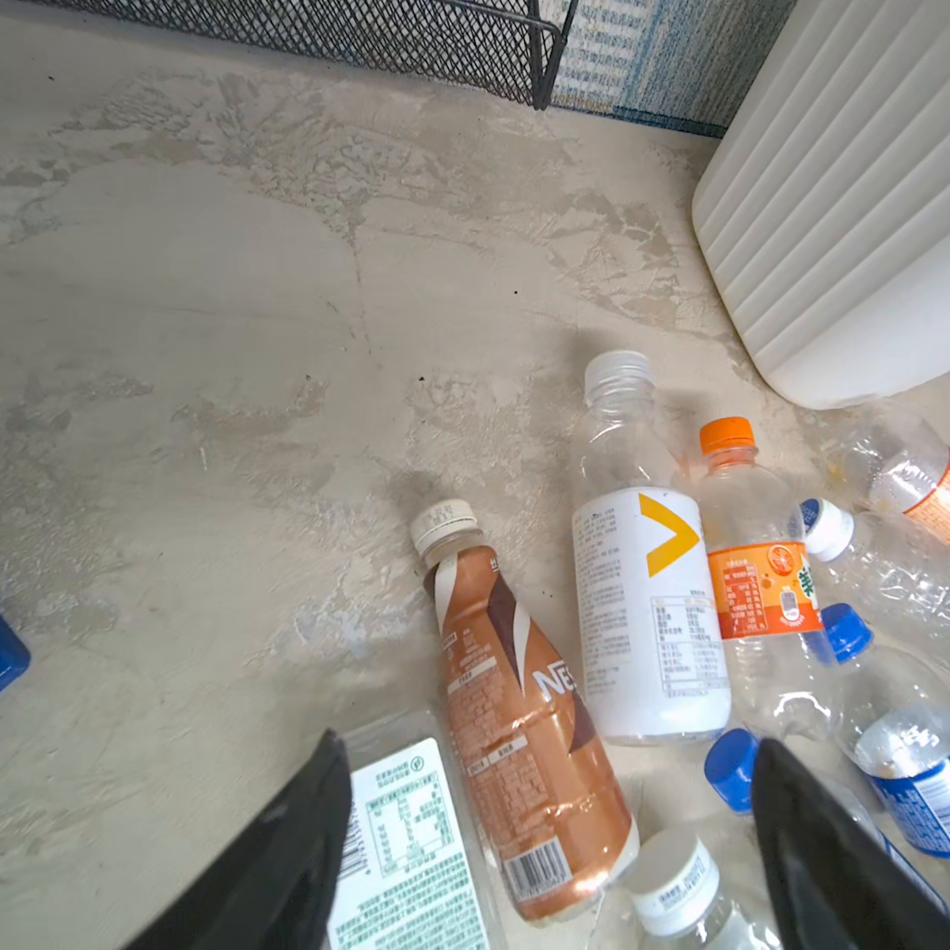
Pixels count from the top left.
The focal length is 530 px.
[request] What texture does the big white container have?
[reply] Raised parallel ridges
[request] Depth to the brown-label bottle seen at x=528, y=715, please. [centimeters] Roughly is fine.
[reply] 22
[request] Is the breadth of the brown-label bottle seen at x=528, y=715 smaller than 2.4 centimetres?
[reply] no
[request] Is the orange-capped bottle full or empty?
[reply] Empty, with its cap on
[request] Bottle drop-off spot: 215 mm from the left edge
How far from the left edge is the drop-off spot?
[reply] The drop-off spot is 215 mm from the left edge.
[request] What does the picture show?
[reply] Several plastic drink bottles and a clear plastic package lie on a mottled grey-beige surface, near a ribbed white container and a black mesh basket.
